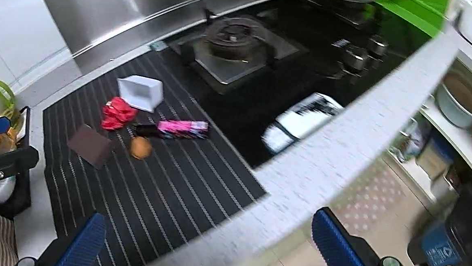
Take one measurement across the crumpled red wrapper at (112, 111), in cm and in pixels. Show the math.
True size ≈ 5.1 cm
Opposite edges: (106, 103), (125, 126)
Apparent size = √((125 − 106)² + (126 − 103)²) = 30 px
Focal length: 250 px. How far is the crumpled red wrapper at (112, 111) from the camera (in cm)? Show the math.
Distance = focal length × true size / apparent size = 250 × 5.1 / 30 = 42.5 cm
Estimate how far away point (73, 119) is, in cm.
46.6
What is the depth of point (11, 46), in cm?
41.2
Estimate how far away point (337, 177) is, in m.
0.312
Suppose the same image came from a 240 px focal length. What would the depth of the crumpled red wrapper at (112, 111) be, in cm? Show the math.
Distance = focal length × true size / apparent size = 240 × 5.1 / 30 = 40.8 cm
